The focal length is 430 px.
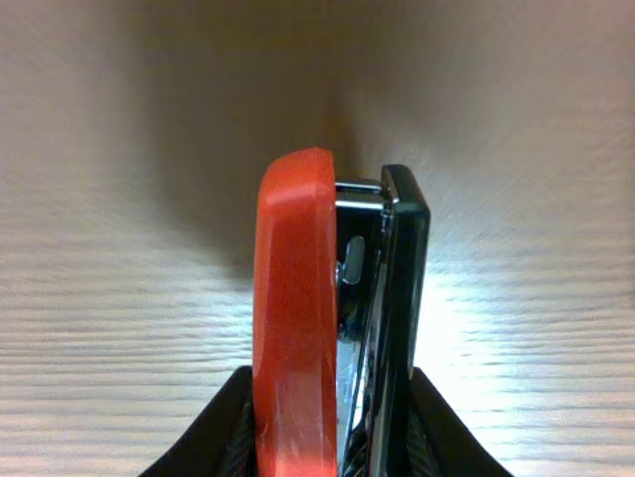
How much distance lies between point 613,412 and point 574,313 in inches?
1.64

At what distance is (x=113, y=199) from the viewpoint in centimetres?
11.0

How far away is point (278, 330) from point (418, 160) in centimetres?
6.4

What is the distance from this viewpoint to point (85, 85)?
0.330ft

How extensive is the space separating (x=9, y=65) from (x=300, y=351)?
3.79 inches

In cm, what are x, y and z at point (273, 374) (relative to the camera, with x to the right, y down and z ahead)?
(-0.6, 2.0, 6.3)

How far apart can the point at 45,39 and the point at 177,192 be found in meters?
0.04

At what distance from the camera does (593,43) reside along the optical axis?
0.10 meters

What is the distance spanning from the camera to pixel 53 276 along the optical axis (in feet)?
0.39

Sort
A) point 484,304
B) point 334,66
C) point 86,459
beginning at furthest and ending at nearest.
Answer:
point 86,459 > point 484,304 > point 334,66

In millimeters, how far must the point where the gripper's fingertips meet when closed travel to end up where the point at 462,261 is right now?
51

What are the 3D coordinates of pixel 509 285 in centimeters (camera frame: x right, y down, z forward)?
(5.3, 1.3, 11.8)

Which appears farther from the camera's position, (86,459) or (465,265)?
(86,459)

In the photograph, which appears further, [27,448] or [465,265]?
[27,448]

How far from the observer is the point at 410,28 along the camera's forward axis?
0.315 ft

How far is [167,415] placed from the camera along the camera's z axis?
13.4 centimetres

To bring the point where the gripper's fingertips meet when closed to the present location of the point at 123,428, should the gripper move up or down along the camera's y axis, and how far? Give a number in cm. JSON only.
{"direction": "down", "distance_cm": 2.6}

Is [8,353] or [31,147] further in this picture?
[8,353]

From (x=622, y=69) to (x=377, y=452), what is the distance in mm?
101

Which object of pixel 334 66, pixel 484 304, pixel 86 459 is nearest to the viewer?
pixel 334 66

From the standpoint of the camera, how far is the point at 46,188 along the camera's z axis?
0.11 metres

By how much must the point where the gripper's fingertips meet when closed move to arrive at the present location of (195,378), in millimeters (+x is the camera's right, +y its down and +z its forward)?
(-38, 8, 34)

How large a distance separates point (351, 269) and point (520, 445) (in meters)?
0.11

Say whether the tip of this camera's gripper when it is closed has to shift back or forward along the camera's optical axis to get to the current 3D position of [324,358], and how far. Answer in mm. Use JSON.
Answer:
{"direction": "back", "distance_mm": 34}

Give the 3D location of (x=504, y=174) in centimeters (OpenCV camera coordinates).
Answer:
(4.7, -1.6, 10.7)

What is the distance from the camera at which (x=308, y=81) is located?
100 millimetres

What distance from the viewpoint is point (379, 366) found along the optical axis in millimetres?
71
